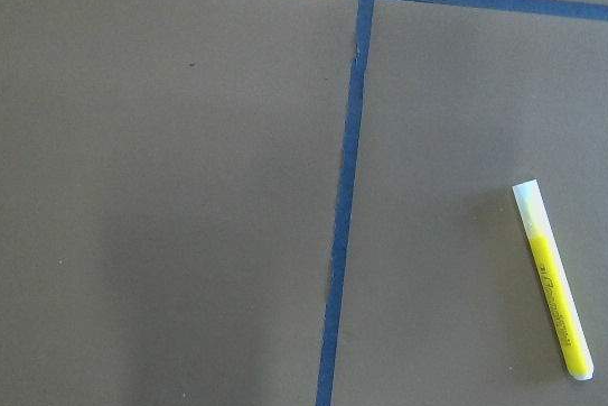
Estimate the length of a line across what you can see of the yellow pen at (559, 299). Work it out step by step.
Physical size ≈ 13.1 cm
Endpoints: (524, 183), (584, 381)
Size in pixels = √((584 − 524)² + (381 − 183)²) = 207 px
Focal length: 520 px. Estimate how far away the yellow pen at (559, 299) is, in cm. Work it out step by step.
Depth = focal length × physical size / size in pixels = 520 × 13.1 / 207 = 32.9 cm
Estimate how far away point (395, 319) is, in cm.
34.0
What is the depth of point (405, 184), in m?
0.338
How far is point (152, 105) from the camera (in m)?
0.339
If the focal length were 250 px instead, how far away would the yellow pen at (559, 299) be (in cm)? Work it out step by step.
Depth = focal length × physical size / size in pixels = 250 × 13.1 / 207 = 15.8 cm
